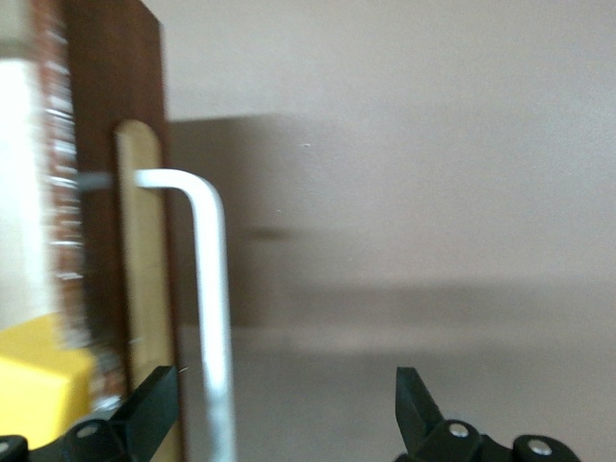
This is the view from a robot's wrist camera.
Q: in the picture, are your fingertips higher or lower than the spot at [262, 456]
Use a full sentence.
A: The fingertips are higher in the picture.
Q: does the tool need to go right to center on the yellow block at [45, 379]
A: No.
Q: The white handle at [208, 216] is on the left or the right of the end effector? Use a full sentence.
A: Relative to my fingers, the white handle at [208, 216] is on my left.
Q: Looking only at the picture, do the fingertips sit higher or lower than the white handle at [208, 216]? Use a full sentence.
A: In the picture, the fingertips appear lower than the white handle at [208, 216].
